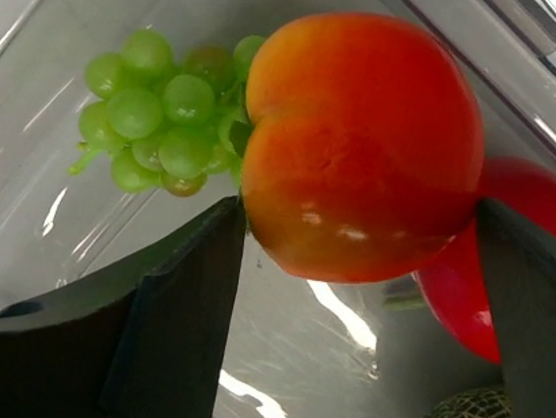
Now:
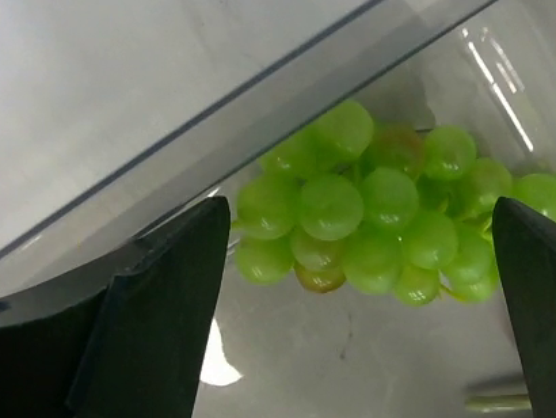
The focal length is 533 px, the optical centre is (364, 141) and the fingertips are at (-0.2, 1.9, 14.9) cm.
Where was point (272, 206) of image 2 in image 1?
[100, 120]
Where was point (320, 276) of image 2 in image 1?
[183, 179]
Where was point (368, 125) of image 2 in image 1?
[157, 44]
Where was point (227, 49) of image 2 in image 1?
[98, 21]
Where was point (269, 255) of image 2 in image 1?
[126, 165]
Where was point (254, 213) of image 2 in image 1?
[92, 129]
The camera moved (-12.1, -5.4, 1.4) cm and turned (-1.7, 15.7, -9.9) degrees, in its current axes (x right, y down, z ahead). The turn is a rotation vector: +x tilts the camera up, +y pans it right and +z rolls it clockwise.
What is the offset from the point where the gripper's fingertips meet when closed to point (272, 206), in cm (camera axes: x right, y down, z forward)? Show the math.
In image 1: (100, 120)
Lens distortion: small
Without the rotation = (100, 120) rotated by (1.7, -15.7, 9.9) degrees = (-106, 29)
Parallax in x = -106 − 272 = -378 px
Pixels from centre = -106 − 364 = -470 px
Depth = (focal length × move right − pixels from centre × move ahead) ÷ parallax = (533 × (-12.1) − (-470) × 1.4) ÷ (-378) = (-6449.3 − (-658)) ÷ (-378) = -5791.3 ÷ (-378) = 15.3 cm
Right of the camera = (x − centre x) × depth ÷ focal length = (272 − 364) × 15.3 ÷ 533 = -2.6 cm
Down from the camera = (y − centre y) × depth ÷ focal length = (206 − 141) × 15.3 ÷ 533 = 1.9 cm
From the fingertips = (right, down, depth) − fingertips = (-2.6, 1.9, 15.3) − (-0.2, 1.9, 14.9) = (-2.4, 0.0, 0.4) cm
Would closing now pinch that exact spot? maybe
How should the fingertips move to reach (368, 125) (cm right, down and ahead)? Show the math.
In image 1: (157, 44)
Lens distortion: small
Without the rotation = (157, 44) rotated by (1.7, -15.7, 9.9) degrees = (-12, -43)
Parallax in x = -12 − 368 = -380 px
Pixels from centre = -12 − 364 = -376 px
Depth = (focal length × move right − pixels from centre × move ahead) ÷ parallax = (533 × (-12.1) − (-376) × 1.4) ÷ (-380) = (-6449.3 − (-526.4)) ÷ (-380) = -5922.9 ÷ (-380) = 15.6 cm
Right of the camera = (x − centre x) × depth ÷ focal length = (368 − 364) × 15.6 ÷ 533 = 0.1 cm
Down from the camera = (y − centre y) × depth ÷ focal length = (125 − 141) × 15.6 ÷ 533 = -0.5 cm
From the fingertips = (right, down, depth) − fingertips = (0.1, -0.5, 15.6) − (-0.2, 1.9, 14.9) = (0.3, -2.4, 0.7) cm
Would closing now pinch that exact spot? no
